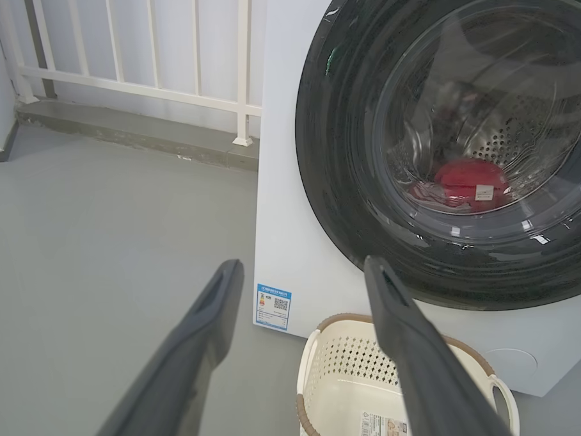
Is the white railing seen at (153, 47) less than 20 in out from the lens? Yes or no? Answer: no
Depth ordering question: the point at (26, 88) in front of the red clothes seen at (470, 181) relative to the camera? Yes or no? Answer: no
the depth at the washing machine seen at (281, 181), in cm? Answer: Its depth is about 43.0 cm.
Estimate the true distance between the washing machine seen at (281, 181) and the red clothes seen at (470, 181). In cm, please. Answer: ~28.7 cm
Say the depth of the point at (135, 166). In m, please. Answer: 1.174 m from the camera.
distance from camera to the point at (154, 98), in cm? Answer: That's 124.9 cm.
